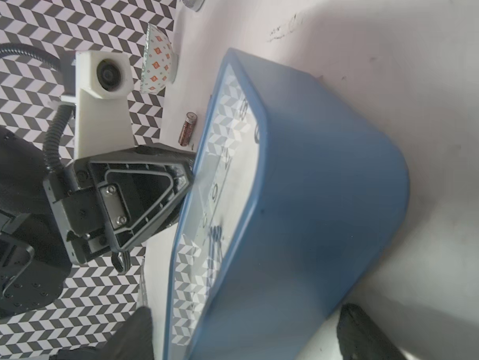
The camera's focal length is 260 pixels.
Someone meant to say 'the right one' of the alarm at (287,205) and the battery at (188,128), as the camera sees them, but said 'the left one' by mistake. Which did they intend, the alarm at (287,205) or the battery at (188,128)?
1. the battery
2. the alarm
2. the alarm
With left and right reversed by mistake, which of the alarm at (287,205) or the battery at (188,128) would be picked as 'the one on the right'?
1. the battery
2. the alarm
1. the battery
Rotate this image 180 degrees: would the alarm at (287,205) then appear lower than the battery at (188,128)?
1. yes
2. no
2. no
